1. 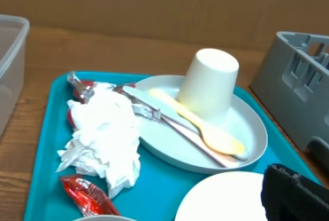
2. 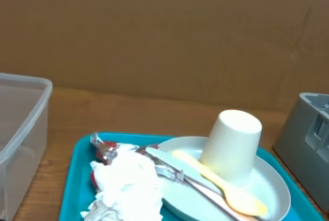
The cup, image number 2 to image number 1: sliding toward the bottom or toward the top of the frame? Toward the top
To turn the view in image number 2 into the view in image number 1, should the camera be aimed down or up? Down
